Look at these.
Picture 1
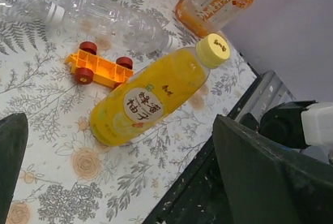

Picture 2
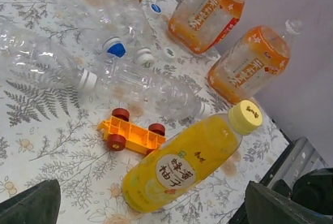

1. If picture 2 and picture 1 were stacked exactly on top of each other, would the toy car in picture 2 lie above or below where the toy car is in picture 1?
Below.
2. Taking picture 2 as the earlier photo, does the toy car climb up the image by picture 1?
Yes.
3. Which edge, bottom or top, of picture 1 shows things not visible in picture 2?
Bottom.
